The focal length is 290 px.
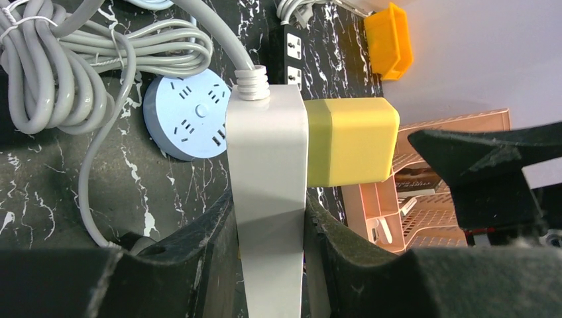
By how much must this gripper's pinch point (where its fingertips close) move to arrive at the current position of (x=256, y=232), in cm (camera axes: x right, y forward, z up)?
(-0.6, -2.0, -1.4)

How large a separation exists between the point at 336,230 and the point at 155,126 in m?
0.25

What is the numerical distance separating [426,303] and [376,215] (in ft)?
1.96

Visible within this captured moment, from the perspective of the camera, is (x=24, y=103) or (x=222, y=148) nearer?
(x=24, y=103)

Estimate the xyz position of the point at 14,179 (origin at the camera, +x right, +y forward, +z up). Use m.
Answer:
(-0.207, 0.224, -0.014)

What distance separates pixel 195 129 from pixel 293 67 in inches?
8.02

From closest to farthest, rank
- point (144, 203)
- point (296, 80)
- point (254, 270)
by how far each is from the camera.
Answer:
point (254, 270) → point (144, 203) → point (296, 80)

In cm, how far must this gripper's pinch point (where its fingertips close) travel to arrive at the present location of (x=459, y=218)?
16.4

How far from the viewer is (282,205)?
122 millimetres

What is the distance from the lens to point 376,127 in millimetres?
130

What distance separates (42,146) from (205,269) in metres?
0.25

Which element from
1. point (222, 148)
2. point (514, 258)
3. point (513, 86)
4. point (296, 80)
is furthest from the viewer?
point (513, 86)

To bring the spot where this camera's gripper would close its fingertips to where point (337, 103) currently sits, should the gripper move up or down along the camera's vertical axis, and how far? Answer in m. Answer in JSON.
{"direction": "up", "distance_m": 0.046}

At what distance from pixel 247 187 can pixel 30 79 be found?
18.4 cm

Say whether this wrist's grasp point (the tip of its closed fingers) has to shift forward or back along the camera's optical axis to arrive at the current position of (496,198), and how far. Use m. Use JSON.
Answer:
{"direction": "forward", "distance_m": 0.062}

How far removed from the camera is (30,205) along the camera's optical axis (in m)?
0.23

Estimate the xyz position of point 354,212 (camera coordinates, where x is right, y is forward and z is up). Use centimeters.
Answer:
(16.4, 59.8, -10.7)

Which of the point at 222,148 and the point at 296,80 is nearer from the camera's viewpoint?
the point at 222,148

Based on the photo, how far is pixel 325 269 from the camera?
8.1 cm

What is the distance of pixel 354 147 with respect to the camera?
0.13 metres

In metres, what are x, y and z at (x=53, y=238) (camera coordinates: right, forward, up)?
(-0.188, 0.239, -0.065)

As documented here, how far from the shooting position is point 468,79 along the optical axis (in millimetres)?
730

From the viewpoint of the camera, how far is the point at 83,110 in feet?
0.63

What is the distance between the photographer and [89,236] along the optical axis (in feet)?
0.85

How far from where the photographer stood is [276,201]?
12.0cm

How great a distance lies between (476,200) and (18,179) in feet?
1.18

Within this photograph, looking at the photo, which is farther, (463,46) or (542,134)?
(463,46)
